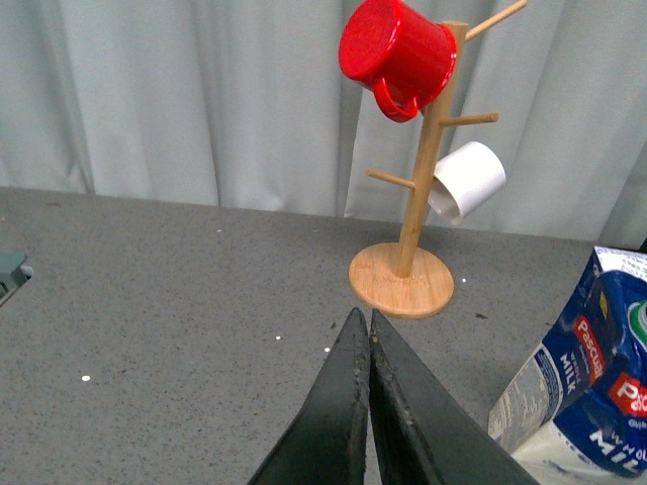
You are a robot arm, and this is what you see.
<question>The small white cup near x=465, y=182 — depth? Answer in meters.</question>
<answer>Roughly 0.415 m.</answer>
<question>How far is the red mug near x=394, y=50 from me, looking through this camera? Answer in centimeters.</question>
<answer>Somewhere near 29.6 cm.</answer>
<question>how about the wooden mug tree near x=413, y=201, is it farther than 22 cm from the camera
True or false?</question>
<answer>True.</answer>
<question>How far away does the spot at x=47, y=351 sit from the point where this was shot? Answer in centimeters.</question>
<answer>Depth: 40.0 cm.</answer>
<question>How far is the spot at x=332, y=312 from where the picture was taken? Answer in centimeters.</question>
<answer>Looks like 46.2 cm.</answer>
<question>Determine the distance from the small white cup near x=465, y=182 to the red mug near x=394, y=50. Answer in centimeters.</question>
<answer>About 17.1 cm apart.</answer>
